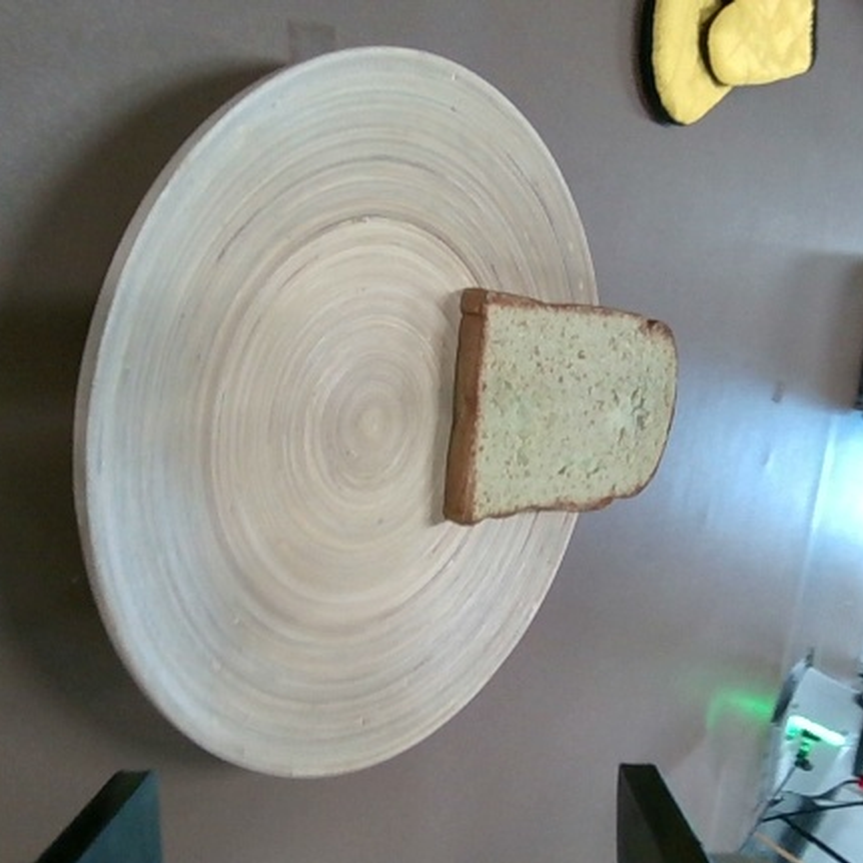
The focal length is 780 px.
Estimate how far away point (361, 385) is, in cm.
34.2
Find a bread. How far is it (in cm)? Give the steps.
Pixel: (565, 389)
Endpoints: (554, 507), (572, 307)
Size in the image = √((572 − 554)² + (507 − 307)²) = 201 px
Physical size ≈ 10.4 cm
Depth = focal length × physical size / size in the image = 780 × 10.4 / 201 = 40.4 cm
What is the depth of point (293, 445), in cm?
31.9
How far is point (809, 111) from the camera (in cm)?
74.3
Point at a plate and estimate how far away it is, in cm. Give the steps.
Pixel: (299, 609)
Endpoints: (296, 775), (366, 48)
Size in the image = √((366 − 296)² + (775 − 48)²) = 730 px
Physical size ≈ 28.2 cm
Depth = focal length × physical size / size in the image = 780 × 28.2 / 730 = 30.1 cm
